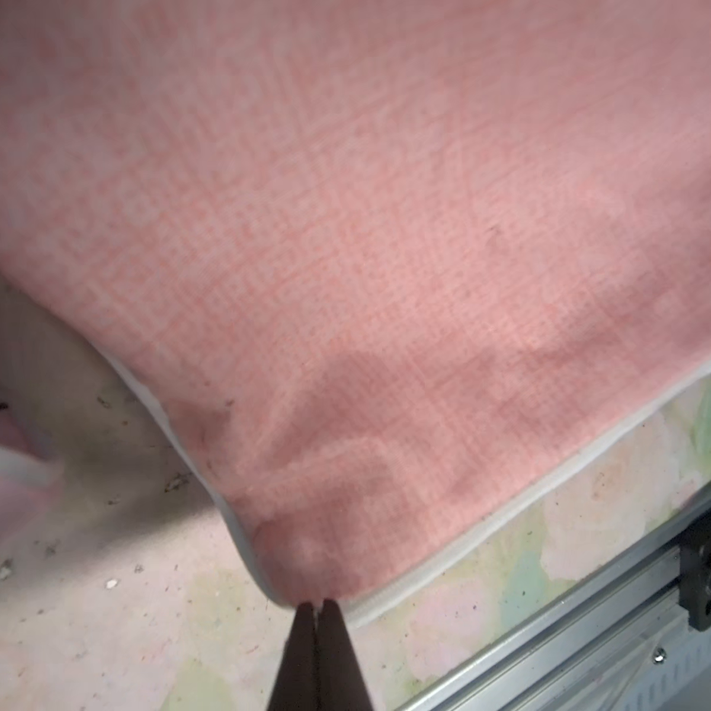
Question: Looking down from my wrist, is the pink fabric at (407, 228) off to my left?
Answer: No.

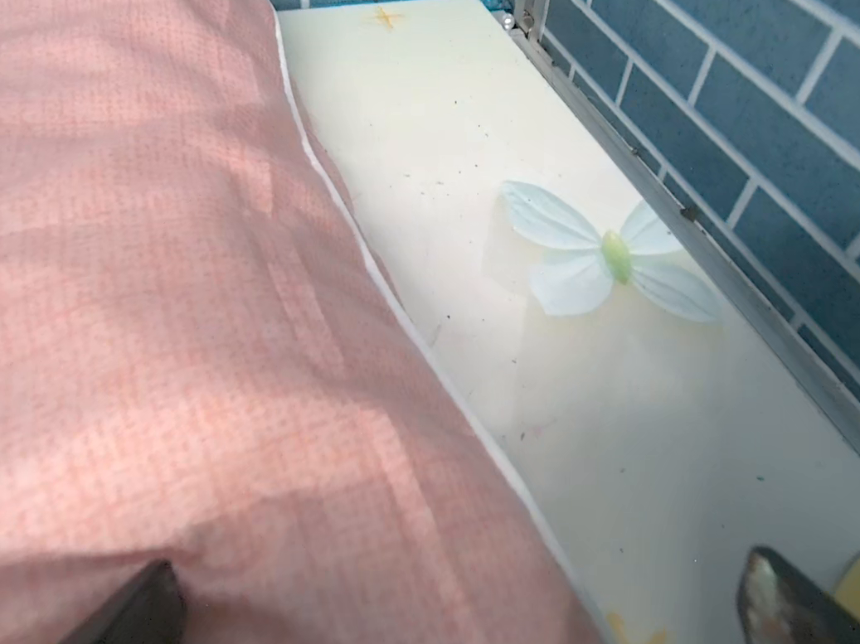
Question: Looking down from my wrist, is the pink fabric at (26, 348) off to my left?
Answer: Yes.

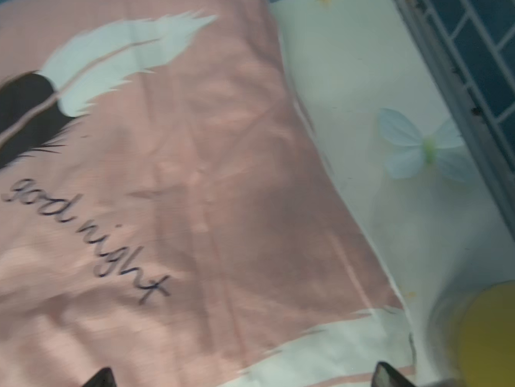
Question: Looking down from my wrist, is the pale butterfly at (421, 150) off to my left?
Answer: No.

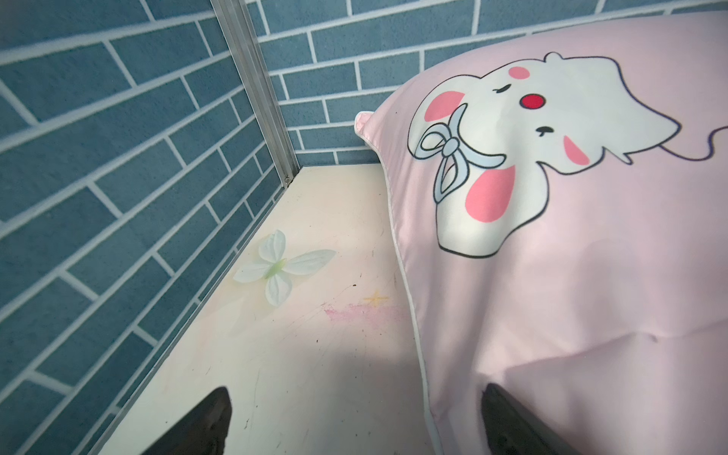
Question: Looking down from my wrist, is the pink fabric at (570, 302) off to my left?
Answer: No.

